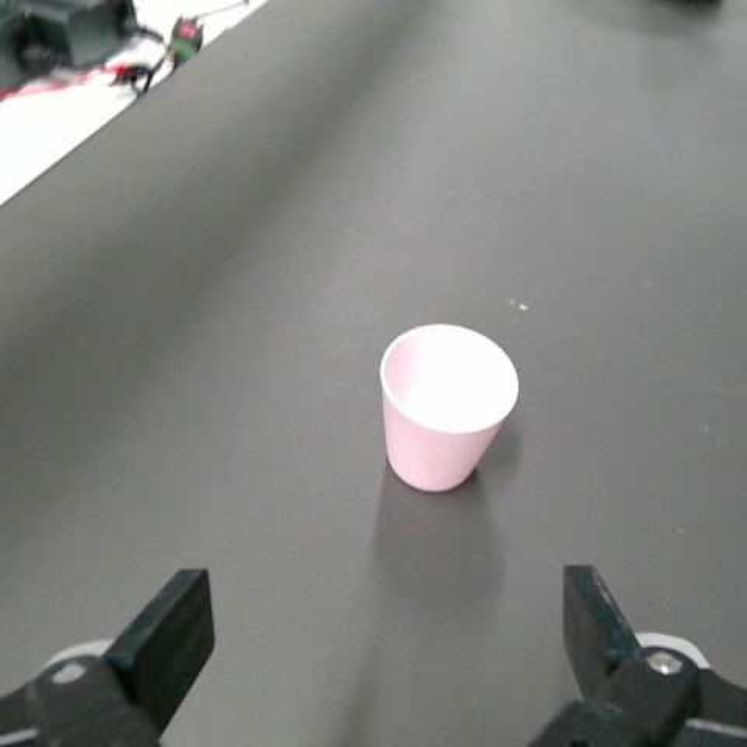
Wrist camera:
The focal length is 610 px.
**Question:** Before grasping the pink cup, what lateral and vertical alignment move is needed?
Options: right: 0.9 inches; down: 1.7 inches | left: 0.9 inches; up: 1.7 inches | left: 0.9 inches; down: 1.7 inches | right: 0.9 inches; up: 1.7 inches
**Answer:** right: 0.9 inches; up: 1.7 inches

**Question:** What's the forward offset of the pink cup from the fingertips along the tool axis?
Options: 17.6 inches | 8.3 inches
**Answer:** 8.3 inches

